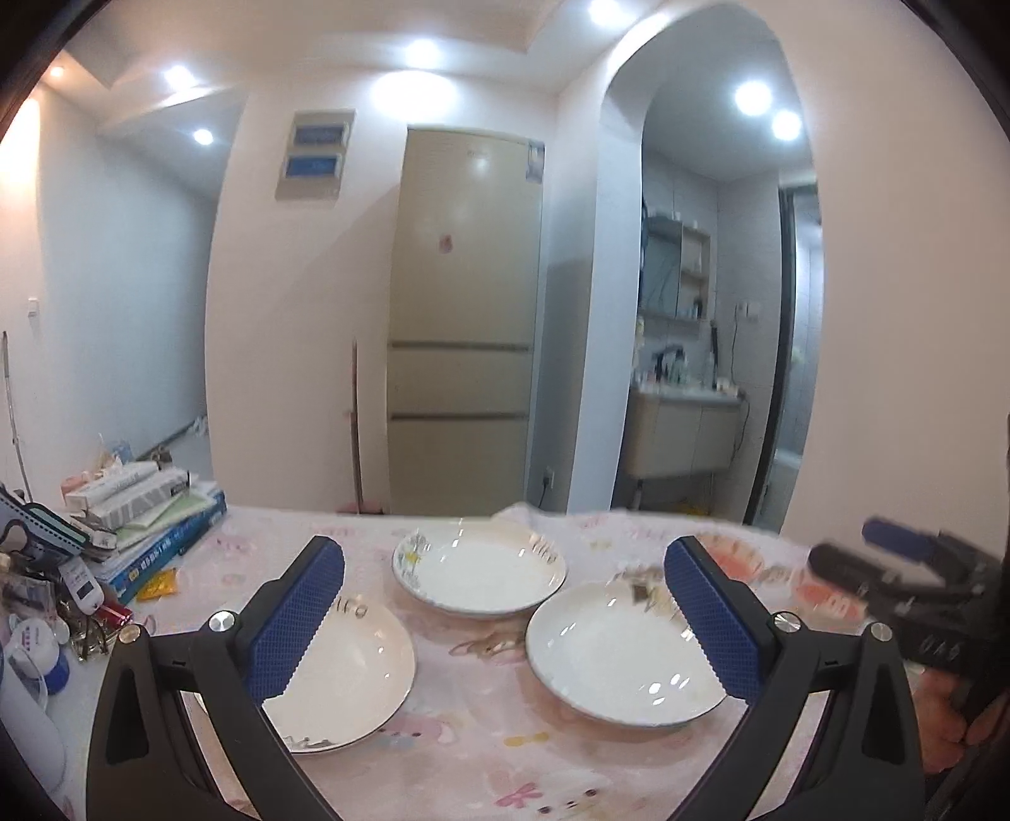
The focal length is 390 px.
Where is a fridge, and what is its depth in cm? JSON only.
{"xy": [471, 189], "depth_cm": 117.2}
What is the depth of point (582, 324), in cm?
154.9
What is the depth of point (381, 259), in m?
1.58
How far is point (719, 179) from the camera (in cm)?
195.1
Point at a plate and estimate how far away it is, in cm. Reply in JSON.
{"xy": [481, 568], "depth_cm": 46.0}
